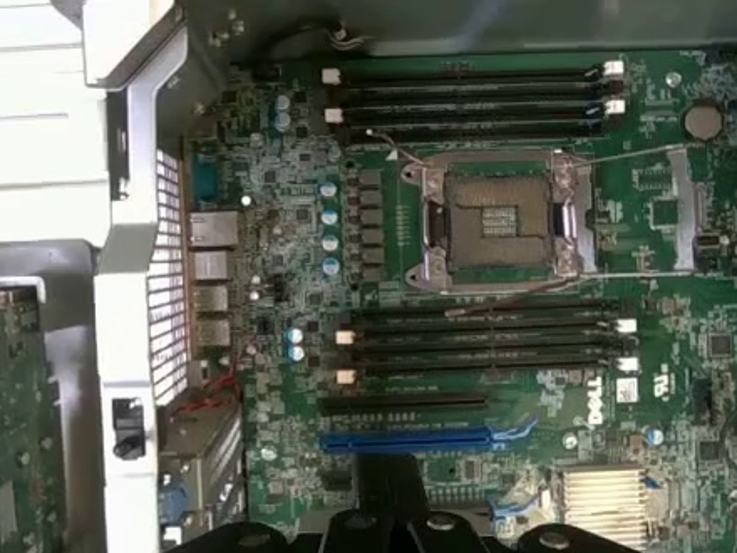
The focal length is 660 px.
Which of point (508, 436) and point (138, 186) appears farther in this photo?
point (508, 436)

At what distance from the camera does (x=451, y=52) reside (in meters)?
0.358

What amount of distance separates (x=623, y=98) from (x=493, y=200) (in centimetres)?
8.4

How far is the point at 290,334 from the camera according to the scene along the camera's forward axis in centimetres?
35.2

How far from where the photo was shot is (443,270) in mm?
359

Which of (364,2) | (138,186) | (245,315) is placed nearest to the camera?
(138,186)

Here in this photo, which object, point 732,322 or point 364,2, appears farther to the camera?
point 732,322

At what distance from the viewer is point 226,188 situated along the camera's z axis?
1.163ft

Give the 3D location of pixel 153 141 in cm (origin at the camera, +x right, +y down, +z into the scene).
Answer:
(-7.3, -4.6, 22.0)

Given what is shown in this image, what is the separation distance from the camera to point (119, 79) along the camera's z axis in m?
0.215

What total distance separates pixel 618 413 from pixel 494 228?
0.401 ft

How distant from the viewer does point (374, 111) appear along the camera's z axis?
0.356m

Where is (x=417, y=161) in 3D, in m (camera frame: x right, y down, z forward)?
(0.026, -0.062, 0.359)

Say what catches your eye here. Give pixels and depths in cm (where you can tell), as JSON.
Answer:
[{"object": "ram", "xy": [20, 448], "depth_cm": 31.5}, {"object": "motherboard", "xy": [672, 282]}]

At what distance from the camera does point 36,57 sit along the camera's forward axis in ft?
1.210

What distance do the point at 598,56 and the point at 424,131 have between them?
102 millimetres

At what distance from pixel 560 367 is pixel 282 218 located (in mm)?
172

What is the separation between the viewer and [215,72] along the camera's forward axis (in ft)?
0.903
